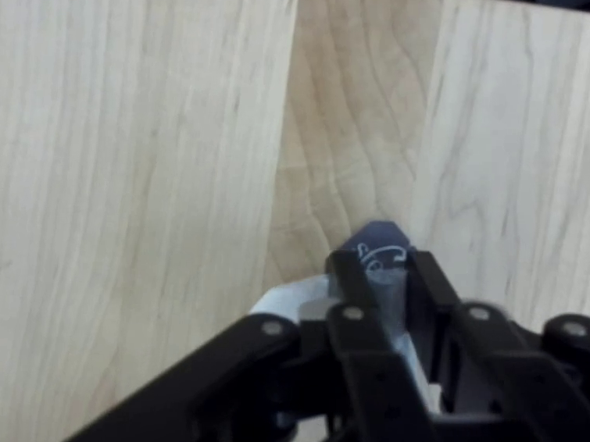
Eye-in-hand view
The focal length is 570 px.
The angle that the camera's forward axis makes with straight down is 9°.
